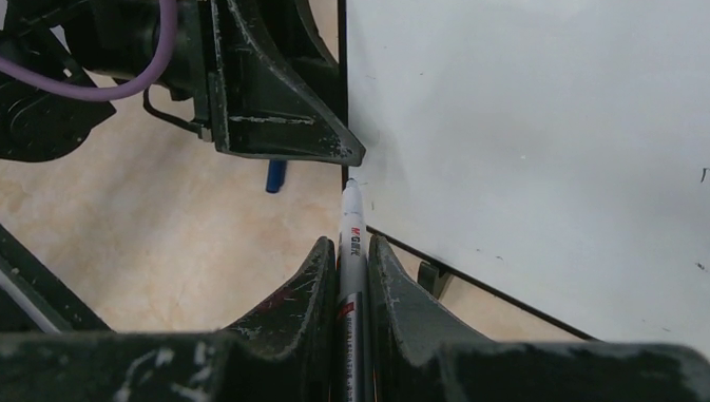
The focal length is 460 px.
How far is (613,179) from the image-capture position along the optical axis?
0.206 m

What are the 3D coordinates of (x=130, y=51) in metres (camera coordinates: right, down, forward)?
(-0.137, -0.091, 0.277)

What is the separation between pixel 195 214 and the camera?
420mm

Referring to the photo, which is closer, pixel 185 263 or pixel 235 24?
pixel 235 24

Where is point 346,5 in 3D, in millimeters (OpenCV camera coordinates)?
(-4, -106, 244)

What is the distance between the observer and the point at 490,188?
0.823 ft

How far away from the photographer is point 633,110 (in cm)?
18.4

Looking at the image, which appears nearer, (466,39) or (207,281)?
(466,39)

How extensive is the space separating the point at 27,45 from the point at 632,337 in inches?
14.78

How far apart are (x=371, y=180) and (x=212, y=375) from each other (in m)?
0.277

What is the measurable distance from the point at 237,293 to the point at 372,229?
0.129m

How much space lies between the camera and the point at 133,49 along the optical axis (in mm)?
275

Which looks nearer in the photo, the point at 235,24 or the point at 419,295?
the point at 419,295

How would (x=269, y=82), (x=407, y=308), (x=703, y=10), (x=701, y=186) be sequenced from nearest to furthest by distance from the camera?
(x=407, y=308)
(x=703, y=10)
(x=701, y=186)
(x=269, y=82)

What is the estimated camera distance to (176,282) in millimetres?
402

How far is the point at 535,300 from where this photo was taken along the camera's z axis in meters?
0.275

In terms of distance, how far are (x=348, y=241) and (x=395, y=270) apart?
0.094 ft

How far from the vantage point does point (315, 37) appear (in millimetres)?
288

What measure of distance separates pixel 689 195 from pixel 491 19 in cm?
11.5

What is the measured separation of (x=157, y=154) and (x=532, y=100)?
376 millimetres

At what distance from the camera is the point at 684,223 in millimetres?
196

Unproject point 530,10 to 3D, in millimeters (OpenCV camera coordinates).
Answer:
(75, -81, 188)

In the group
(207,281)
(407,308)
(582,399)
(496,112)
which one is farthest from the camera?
(207,281)
